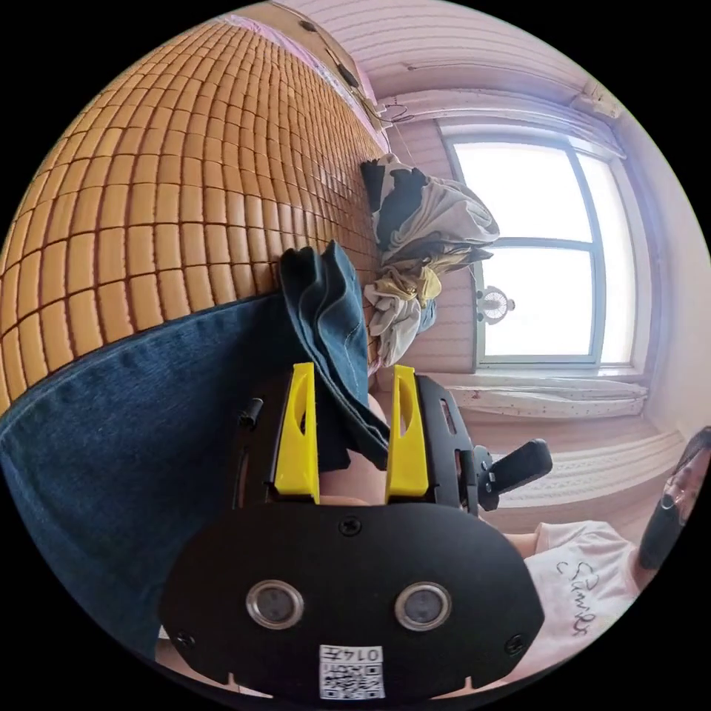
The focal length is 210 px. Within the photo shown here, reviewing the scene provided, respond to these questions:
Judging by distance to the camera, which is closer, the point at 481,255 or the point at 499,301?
the point at 481,255

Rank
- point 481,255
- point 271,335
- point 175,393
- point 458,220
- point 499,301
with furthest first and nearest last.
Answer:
1. point 499,301
2. point 481,255
3. point 458,220
4. point 271,335
5. point 175,393

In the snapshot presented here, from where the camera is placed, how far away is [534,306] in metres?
1.386

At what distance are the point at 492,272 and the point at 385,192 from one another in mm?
1451

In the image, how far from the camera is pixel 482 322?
151.8 cm

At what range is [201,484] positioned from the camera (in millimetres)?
127

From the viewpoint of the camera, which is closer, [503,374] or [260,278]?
[260,278]

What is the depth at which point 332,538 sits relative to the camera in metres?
0.043

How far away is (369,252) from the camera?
49.5 centimetres

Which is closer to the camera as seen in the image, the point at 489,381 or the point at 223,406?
the point at 223,406

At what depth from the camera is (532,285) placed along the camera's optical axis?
133.2 cm

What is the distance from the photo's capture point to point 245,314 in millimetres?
176

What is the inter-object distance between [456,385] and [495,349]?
1.693 feet

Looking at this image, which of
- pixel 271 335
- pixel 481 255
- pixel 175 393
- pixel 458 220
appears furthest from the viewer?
pixel 481 255

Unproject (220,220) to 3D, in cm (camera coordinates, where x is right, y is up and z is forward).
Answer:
(-13.7, 14.2, 15.1)

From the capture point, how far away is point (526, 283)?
135.0 cm

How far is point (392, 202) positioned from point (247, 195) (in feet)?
1.464

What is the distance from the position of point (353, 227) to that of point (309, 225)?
17.9cm

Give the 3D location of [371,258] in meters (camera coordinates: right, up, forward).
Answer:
(0.036, 0.272, 0.505)

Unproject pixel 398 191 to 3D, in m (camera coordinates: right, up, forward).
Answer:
(0.111, 0.464, 0.445)

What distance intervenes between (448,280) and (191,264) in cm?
170.2

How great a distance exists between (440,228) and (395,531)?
529 mm

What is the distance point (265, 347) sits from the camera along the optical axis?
19.9cm
